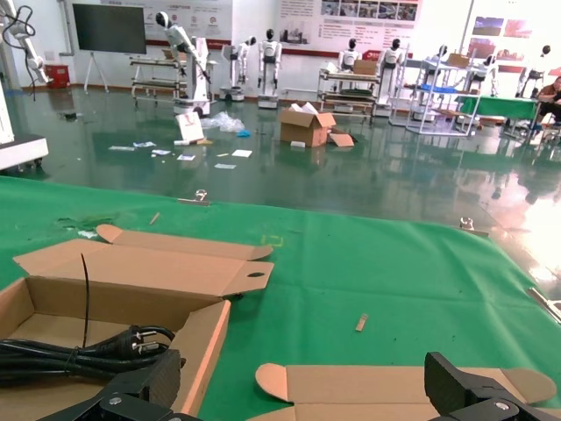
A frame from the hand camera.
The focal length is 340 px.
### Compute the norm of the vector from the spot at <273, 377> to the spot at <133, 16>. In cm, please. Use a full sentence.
The distance from the spot at <273, 377> to the spot at <133, 16> is 620 cm.

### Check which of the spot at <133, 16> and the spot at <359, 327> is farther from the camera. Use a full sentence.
For the spot at <133, 16> versus the spot at <359, 327>, the deeper object is the spot at <133, 16>.

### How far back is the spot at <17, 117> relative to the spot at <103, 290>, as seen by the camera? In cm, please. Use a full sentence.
Taking the spot at <103, 290> as the reference, the spot at <17, 117> is farther away by 381 cm.

